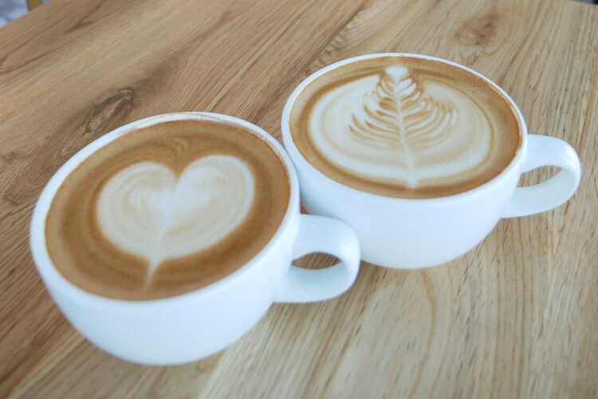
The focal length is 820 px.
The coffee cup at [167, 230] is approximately 9.1 centimetres in width.
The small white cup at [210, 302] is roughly 10.9 centimetres across.
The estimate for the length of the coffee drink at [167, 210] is 9.5 centimetres.
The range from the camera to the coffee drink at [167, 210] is 31.1 centimetres.
